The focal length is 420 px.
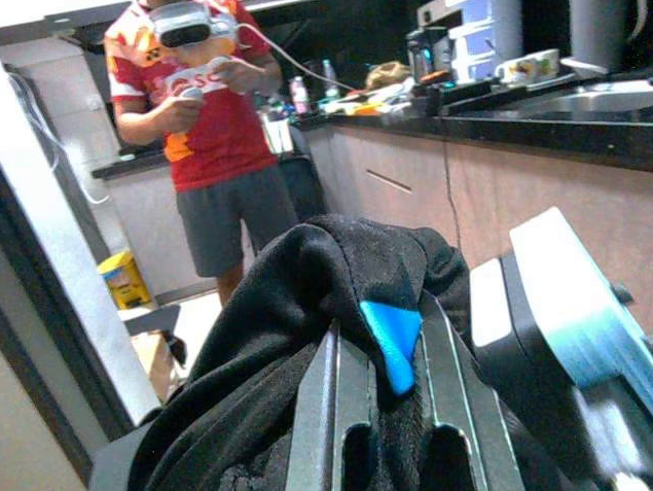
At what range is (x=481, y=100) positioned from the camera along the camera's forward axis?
968 mm

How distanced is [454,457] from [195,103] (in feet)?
3.715

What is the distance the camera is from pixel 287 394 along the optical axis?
9.2 cm

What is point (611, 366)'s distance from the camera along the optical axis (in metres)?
0.078

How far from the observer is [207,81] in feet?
3.667

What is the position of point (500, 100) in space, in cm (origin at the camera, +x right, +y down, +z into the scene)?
(40.8, -34.0, 96.6)

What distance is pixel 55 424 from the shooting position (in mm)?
848

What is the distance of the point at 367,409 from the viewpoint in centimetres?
6.9

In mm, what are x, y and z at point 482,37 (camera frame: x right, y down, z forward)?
(475, -631, 1248)

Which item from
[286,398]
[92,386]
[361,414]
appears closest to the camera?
[361,414]

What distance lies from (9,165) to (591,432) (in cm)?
103.9

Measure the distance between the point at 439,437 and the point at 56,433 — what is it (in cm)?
103.3

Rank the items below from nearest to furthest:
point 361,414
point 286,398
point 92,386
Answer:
point 361,414
point 286,398
point 92,386

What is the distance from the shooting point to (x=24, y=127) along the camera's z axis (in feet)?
3.039

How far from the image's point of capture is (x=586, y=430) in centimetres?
8.1

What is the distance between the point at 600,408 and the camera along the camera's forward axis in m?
0.080

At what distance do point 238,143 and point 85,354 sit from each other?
0.659 meters

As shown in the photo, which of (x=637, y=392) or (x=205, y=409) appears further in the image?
(x=205, y=409)

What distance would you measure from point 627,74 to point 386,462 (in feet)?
3.811

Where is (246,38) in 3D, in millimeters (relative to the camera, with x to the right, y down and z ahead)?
(-216, -561, 1124)

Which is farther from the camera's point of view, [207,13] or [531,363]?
[207,13]

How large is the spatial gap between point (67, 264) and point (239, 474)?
3.354ft

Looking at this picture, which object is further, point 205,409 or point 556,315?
point 205,409
